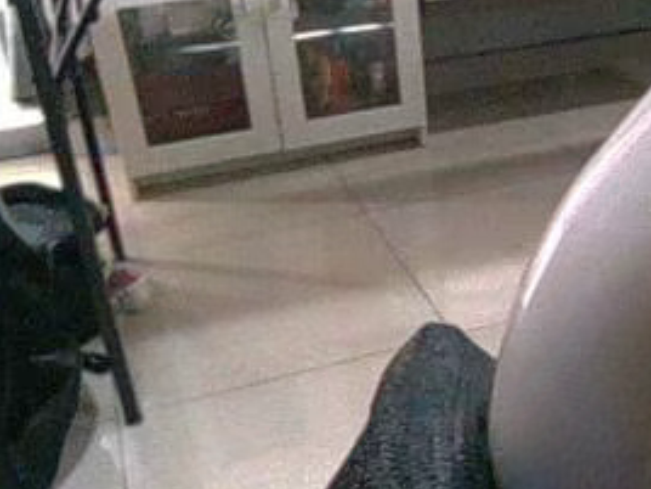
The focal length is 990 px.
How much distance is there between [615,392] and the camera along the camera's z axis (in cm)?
6.0

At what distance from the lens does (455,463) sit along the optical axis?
64mm

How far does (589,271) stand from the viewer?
0.199 ft

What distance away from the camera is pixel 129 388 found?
4.693 ft

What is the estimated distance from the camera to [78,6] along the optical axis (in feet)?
5.877

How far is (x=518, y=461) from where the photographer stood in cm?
6.6

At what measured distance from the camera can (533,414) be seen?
6.5cm

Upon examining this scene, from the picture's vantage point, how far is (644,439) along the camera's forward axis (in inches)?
2.36

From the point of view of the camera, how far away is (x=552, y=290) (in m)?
0.064
